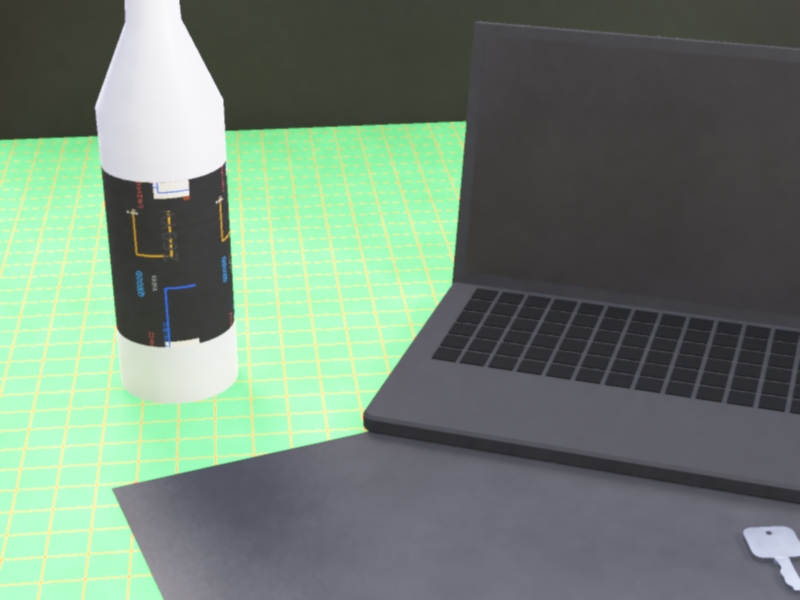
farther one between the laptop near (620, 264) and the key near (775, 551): The laptop.
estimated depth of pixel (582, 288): 1053 mm.
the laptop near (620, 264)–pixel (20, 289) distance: 437 mm.
